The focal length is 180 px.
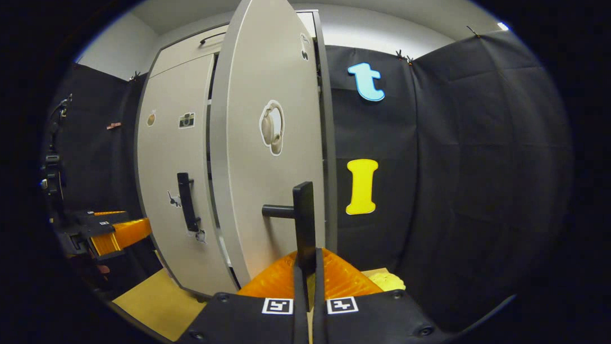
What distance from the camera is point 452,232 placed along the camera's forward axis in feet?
2.119

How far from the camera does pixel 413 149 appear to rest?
909 millimetres

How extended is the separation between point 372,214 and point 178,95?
105.4 cm

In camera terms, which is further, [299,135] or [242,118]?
[299,135]

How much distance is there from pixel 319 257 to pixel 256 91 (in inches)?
5.92

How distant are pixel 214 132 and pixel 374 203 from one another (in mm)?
978

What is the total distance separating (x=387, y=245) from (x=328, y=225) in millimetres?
901

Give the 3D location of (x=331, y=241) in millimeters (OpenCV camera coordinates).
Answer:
(52, 158, 334)

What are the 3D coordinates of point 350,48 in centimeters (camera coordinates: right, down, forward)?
(28.2, -87.4, 85.2)

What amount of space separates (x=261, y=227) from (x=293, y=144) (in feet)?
0.352

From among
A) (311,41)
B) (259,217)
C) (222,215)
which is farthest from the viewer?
(311,41)

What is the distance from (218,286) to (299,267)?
0.472m

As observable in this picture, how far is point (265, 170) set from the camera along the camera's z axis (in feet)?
0.456

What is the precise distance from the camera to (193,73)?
319 millimetres

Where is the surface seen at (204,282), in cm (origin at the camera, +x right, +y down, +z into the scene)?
(-29.9, 37.2, 37.5)

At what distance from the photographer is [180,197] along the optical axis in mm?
307

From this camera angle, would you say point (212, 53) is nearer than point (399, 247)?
Yes

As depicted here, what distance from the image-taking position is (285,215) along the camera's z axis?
0.126 m

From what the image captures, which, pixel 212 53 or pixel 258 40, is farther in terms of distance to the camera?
pixel 212 53

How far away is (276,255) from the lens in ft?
0.459

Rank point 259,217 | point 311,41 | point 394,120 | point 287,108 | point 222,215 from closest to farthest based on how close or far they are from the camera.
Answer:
1. point 222,215
2. point 259,217
3. point 287,108
4. point 311,41
5. point 394,120

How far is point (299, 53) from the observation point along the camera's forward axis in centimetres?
21.4

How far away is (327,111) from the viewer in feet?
1.033
